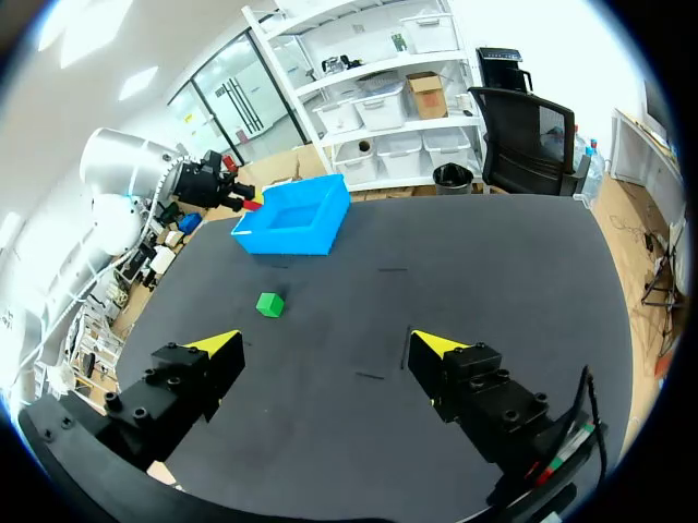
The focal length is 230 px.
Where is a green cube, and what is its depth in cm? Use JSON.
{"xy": [271, 305], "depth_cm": 34.8}
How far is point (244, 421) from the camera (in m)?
0.25
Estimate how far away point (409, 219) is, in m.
0.40
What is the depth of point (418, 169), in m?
1.40
